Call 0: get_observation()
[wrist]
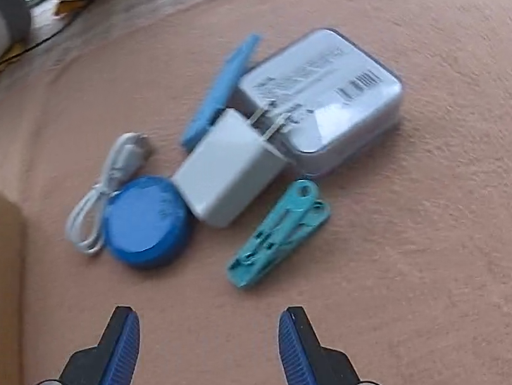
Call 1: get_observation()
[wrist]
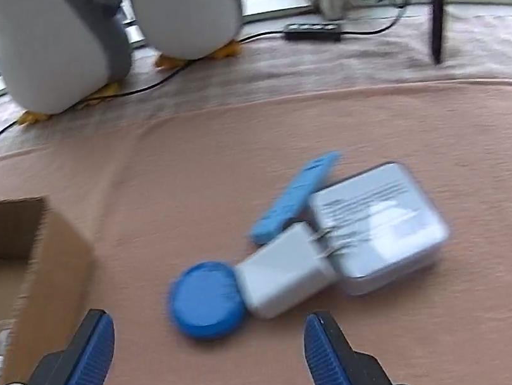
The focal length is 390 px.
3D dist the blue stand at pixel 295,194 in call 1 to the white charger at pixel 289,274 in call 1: 6.1 centimeters
